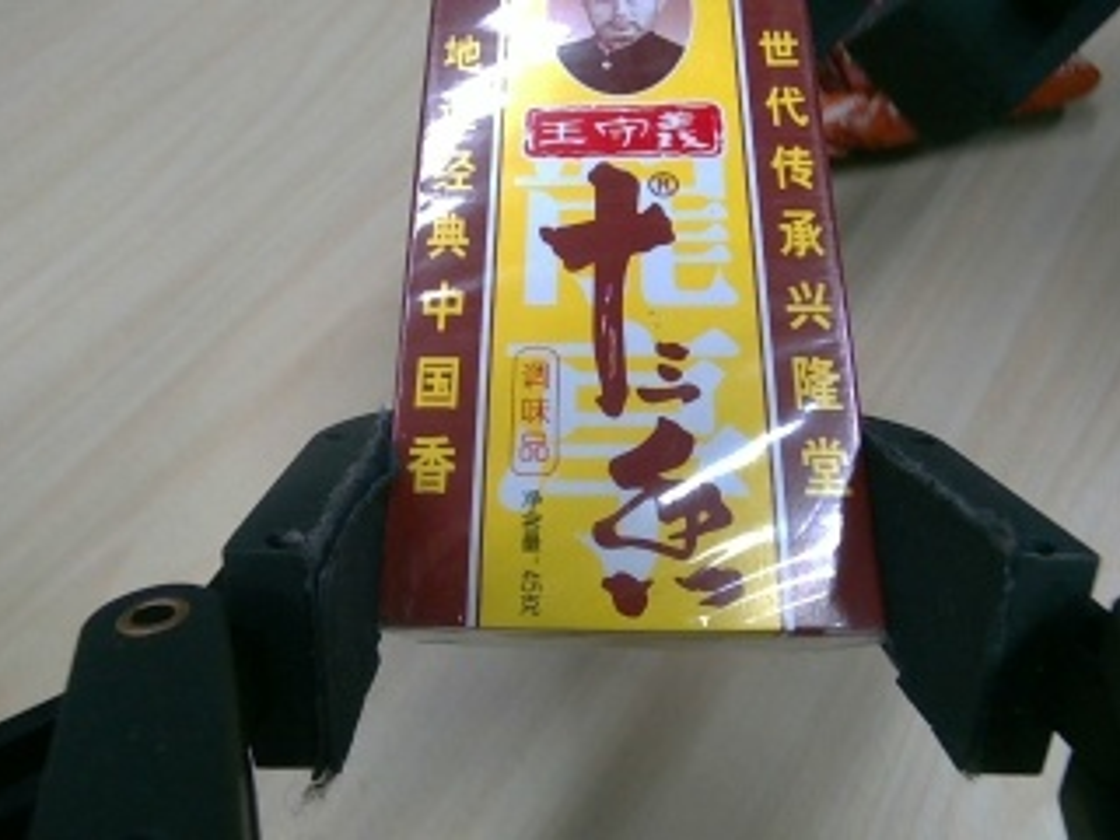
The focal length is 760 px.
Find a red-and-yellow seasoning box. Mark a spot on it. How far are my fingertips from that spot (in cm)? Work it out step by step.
Where the fingertips would meet: pixel (617, 470), depth ≈ 11.4 cm
Red-and-yellow seasoning box: pixel (631, 491), depth ≈ 8.1 cm
Ahead = object depth - fingertip depth = 8.1 - 11.4 = -3.3 cm
Right of the fingertips ≈ -0.1 cm
Down from the fingertips ≈ 0.0 cm
Distance = √(ahead² + right² + down²) = √((-3.3)² + (-0.1)² + 0.0²) = 3.3 cm
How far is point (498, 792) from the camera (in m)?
0.15
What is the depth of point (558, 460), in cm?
8.2
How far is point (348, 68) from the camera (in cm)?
27.8
